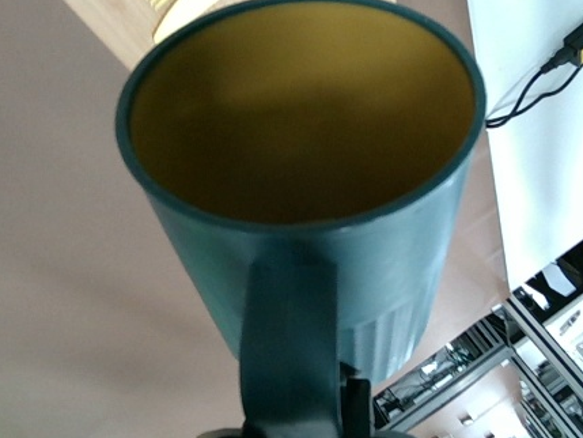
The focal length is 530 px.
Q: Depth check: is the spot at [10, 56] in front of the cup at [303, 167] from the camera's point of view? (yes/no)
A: No
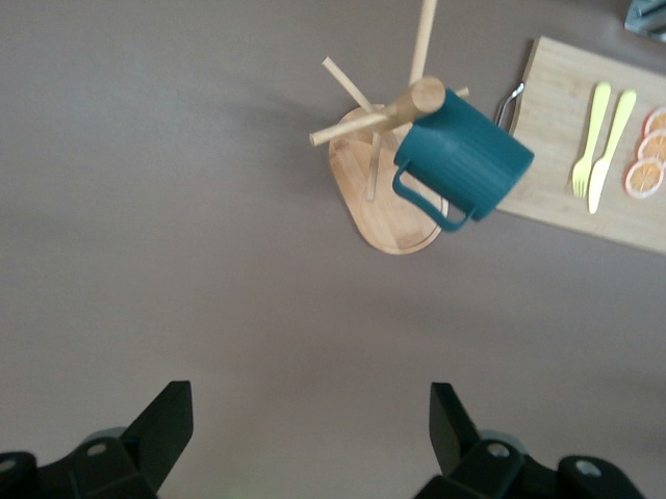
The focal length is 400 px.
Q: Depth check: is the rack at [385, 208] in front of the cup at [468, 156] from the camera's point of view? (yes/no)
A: No
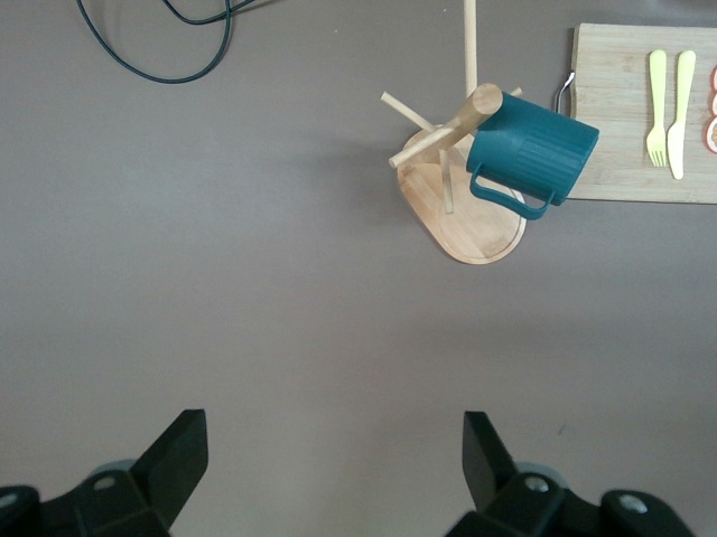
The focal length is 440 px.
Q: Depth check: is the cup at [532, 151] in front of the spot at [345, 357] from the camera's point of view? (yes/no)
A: Yes
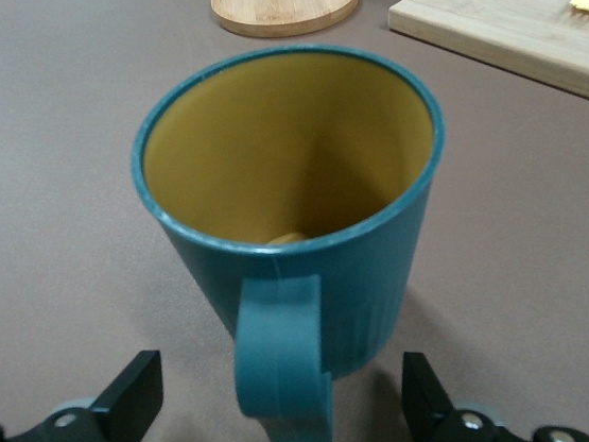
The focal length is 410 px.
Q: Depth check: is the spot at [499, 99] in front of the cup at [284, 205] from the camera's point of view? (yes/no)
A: No
